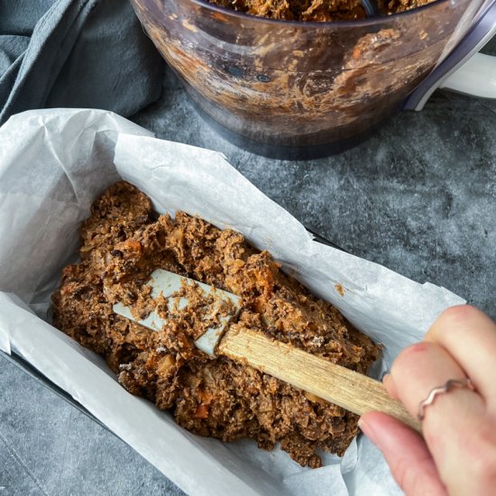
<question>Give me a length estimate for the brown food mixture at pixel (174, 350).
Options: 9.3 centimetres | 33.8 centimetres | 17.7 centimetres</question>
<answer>17.7 centimetres</answer>
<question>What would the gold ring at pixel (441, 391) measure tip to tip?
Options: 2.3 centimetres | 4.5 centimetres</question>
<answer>2.3 centimetres</answer>
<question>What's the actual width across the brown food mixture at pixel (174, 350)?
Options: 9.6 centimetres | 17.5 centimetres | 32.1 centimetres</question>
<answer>9.6 centimetres</answer>
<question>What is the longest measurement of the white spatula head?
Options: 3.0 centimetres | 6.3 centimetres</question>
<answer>6.3 centimetres</answer>
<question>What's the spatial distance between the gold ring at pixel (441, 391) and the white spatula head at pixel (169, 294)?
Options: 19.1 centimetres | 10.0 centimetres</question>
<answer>19.1 centimetres</answer>
